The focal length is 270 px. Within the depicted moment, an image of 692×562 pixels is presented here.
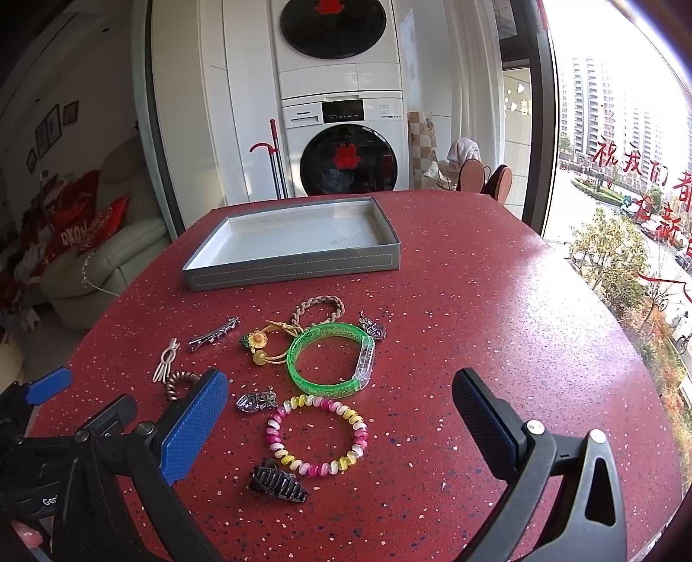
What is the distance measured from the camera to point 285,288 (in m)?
0.322

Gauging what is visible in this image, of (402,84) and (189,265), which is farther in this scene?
(402,84)

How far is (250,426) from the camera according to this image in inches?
7.03

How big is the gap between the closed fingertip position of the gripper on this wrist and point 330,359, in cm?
10.2

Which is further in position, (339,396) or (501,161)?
(501,161)

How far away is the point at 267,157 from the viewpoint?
121.5cm

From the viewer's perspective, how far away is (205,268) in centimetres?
31.7

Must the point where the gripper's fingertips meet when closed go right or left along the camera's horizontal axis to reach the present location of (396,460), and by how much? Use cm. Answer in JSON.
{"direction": "right", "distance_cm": 3.7}

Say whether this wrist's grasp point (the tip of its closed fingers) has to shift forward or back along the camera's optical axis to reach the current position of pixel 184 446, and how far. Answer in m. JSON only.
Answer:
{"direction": "back", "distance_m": 0.064}

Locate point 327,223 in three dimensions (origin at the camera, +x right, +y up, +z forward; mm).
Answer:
(-21, 129, 467)

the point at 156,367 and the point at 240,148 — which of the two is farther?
the point at 240,148

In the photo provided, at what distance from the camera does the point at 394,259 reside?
0.322m

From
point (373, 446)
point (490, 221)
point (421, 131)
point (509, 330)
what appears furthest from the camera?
point (421, 131)

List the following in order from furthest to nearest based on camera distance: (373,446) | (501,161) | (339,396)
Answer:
(501,161) > (339,396) > (373,446)

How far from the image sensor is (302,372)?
8.67 inches

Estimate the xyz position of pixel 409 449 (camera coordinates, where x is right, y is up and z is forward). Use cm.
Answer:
(4.8, -10.5, 15.5)

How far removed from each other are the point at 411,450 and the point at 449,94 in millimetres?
1620

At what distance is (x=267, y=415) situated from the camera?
0.612 ft

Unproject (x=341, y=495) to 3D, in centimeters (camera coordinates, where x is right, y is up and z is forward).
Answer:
(0.2, -12.7, 13.4)

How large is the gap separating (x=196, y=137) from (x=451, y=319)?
1.177 meters

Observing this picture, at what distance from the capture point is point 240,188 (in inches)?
48.96

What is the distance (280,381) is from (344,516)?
0.122 meters

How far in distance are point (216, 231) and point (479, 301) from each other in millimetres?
429

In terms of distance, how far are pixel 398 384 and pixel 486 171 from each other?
121.8 centimetres

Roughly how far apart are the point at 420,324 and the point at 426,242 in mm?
182

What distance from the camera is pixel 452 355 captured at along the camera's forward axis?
216mm

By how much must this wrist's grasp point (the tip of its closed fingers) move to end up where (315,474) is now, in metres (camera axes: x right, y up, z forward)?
(-0.016, -0.078, 0.014)
